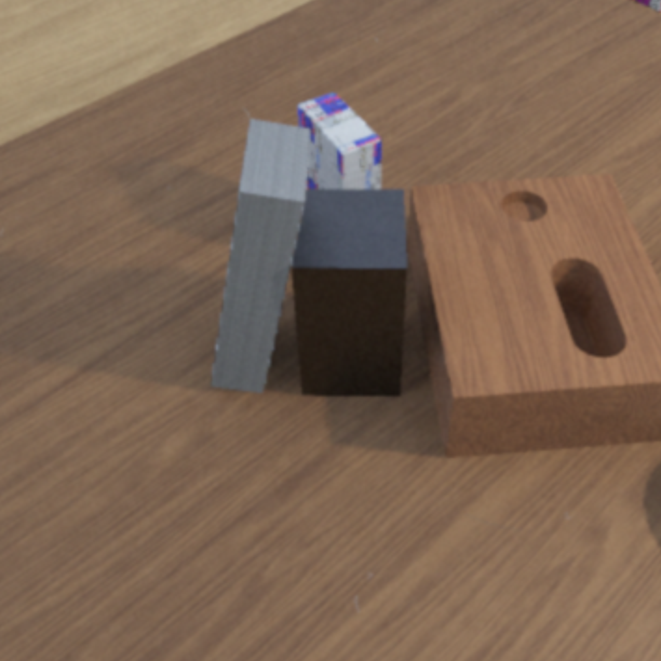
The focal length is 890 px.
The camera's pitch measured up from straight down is 40 degrees.
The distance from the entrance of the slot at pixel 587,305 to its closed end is 5 centimeters.
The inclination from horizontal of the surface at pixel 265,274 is 90 degrees.
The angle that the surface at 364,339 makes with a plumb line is 0 degrees.
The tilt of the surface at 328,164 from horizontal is 90 degrees.
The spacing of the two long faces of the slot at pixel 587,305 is 3 centimeters.
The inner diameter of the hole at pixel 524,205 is 3 centimeters.
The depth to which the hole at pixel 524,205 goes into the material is 1 centimeter.
